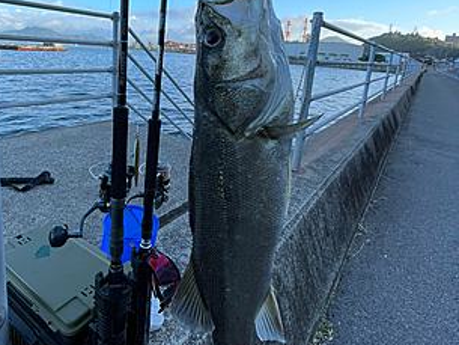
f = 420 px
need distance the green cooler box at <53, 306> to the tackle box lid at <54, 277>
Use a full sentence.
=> Measured in 3D, the distance from the green cooler box at <53, 306> to the tackle box lid at <54, 277> is 3.3 in.
